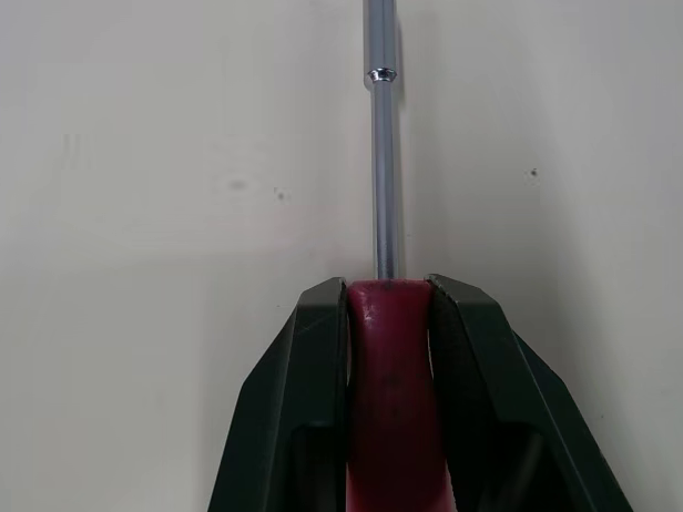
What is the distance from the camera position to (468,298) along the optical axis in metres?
0.079

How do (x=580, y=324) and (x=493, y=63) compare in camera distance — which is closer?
(x=580, y=324)

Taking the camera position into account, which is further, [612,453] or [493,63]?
[493,63]

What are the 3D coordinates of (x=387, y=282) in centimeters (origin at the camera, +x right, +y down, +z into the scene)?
(0.9, 0.5, 8.7)

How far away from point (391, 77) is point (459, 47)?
0.034m

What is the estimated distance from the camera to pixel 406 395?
7.8 centimetres

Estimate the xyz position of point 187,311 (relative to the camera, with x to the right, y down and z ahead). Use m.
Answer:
(-0.036, 0.013, 0.102)

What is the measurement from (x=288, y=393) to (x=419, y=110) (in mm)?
92

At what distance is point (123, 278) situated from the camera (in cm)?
10.4

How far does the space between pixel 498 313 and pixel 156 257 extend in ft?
0.258

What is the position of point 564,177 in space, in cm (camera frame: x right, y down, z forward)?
(6.3, -2.2, 12.2)

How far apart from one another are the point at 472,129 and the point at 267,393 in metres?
0.095

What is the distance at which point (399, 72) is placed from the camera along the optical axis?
0.418 ft

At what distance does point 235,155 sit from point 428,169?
52 mm

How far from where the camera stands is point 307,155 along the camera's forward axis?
11.7 centimetres

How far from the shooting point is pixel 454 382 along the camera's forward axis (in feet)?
0.239

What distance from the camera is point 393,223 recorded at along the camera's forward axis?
0.343 feet

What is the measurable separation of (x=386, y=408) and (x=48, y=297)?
8.1 cm

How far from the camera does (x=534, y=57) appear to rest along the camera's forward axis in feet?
0.442

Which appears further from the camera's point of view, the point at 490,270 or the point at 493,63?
the point at 493,63

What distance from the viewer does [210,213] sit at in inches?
4.36
